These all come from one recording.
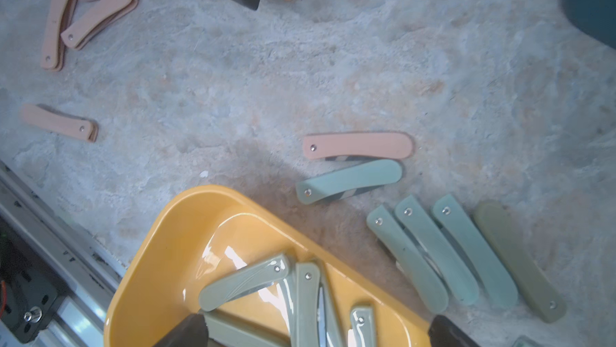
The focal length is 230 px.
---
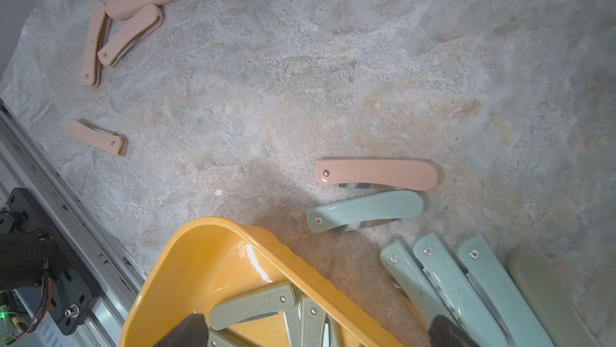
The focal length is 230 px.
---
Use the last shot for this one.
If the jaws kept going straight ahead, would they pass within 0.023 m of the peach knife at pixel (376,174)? No
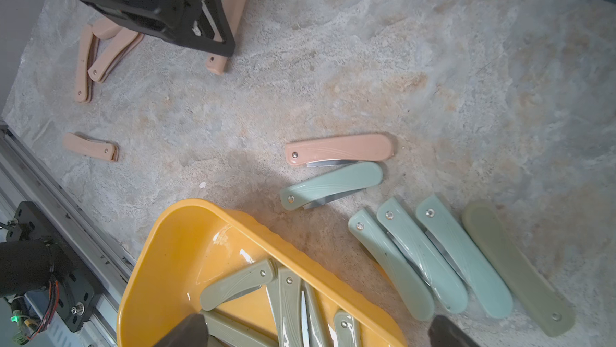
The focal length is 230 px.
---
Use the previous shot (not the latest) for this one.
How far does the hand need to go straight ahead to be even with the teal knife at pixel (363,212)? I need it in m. Around 0.107 m forward.
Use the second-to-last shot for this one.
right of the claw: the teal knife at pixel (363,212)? Yes
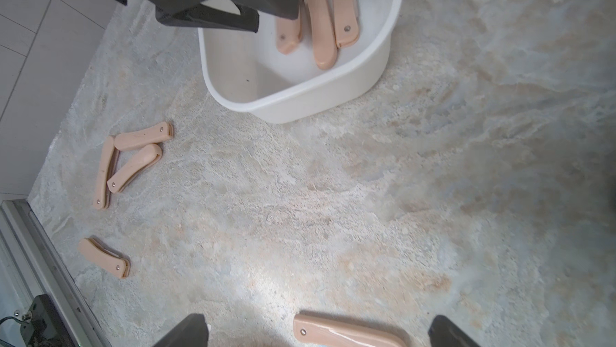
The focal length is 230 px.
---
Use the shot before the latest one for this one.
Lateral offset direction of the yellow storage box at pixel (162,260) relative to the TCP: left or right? Easy: left.
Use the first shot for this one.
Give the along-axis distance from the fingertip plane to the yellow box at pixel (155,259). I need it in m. About 0.083 m along the axis.
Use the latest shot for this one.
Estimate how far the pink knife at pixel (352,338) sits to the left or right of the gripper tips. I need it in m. Around 0.031 m right.
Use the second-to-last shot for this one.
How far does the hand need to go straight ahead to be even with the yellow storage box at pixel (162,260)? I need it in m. About 0.104 m, forward only.
